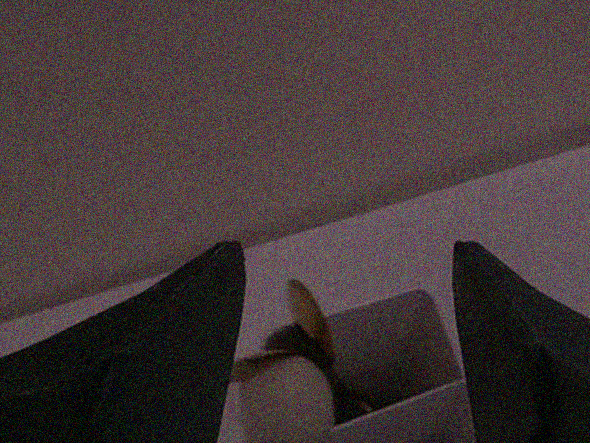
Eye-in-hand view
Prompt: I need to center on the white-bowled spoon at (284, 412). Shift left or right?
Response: Left

